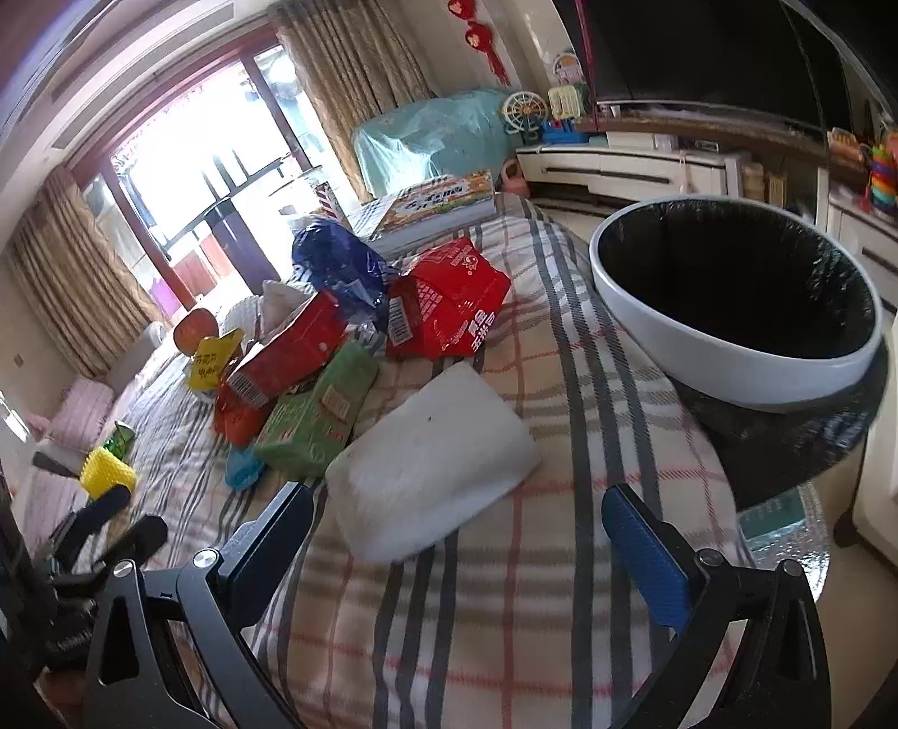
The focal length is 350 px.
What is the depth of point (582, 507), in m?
0.12
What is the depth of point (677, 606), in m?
0.05
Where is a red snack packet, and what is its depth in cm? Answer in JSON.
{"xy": [447, 299], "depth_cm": 18.6}
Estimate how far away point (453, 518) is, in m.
0.12
